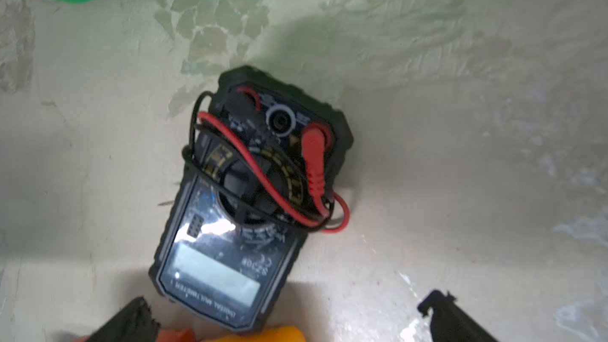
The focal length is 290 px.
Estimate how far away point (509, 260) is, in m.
0.138
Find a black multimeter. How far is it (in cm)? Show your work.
Position in the image: (239, 209)
Opposite edges: (226, 327), (292, 84)
Apparent size = sqrt((292 - 226)^2 + (327 - 84)^2) = 252 px
Real size ≈ 11.8 cm
Distance from the camera = focal length * real size / apparent size = 290 * 11.8 / 252 = 13.6 cm
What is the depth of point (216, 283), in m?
0.144
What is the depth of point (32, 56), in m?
0.249
